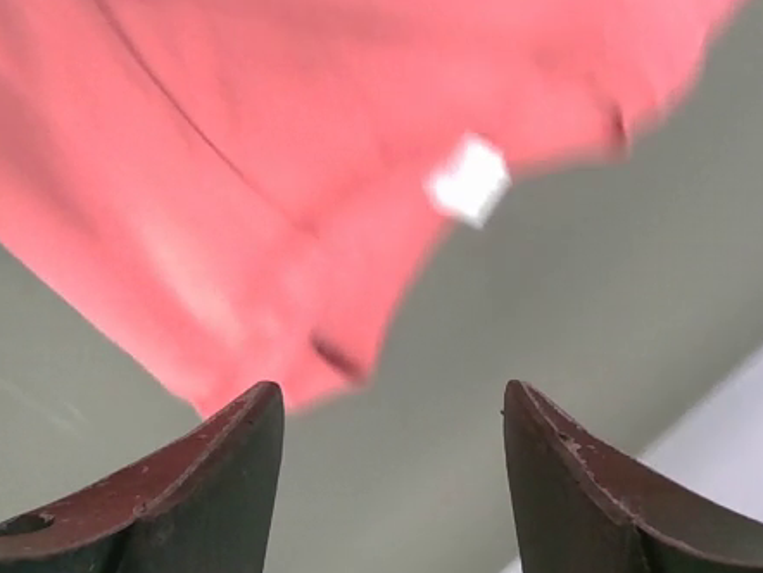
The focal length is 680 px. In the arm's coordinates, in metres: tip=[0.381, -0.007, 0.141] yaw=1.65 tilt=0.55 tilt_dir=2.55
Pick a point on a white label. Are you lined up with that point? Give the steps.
White label: at (472, 182)
Where the gripper would land: (284, 233)
Offset right in the picture ≈ 0.075 m
Offset up in the picture ≈ 0.011 m
Picture right, in the arm's axes = (cos(yaw), sin(yaw)) = (cos(1.65), sin(1.65)) = (-0.079, 0.997)
Picture up, in the arm's axes = (-sin(yaw), cos(yaw)) = (-0.997, -0.079)
Move = offset right × picture right + offset up × picture up = 0.075 × (-0.079, 0.997) + 0.011 × (-0.997, -0.079) = (-0.017, 0.074) m
Goal = tip + move = (0.381, -0.007) + (-0.017, 0.074) = (0.364, 0.067) m
Distance to move = √((-0.017)² + 0.074²) = 0.076 m
Lined up (within 0.02 m)? 0.076 ≥ 0.02, so no
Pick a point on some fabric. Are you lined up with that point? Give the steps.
Fabric: at (192, 92)
Where the gripper would land: (284, 233)
Offset right in the picture ≈ -0.026 m
Offset up in the picture ≈ 0.049 m
Picture right, in the arm's axes = (cos(yaw), sin(yaw)) = (cos(1.65), sin(1.65)) = (-0.079, 0.997)
Picture up, in the arm's axes = (-sin(yaw), cos(yaw)) = (-0.997, -0.079)
Move = offset right × picture right + offset up × picture up = -0.026 × (-0.079, 0.997) + 0.049 × (-0.997, -0.079) = (-0.047, -0.030) m
Goal = tip + move = (0.381, -0.007) + (-0.047, -0.030) = (0.334, -0.037) m
Distance to move = √((-0.047)² + (-0.030)²) = 0.056 m
Lined up (within 0.02 m)? 0.056 ≥ 0.02, so no
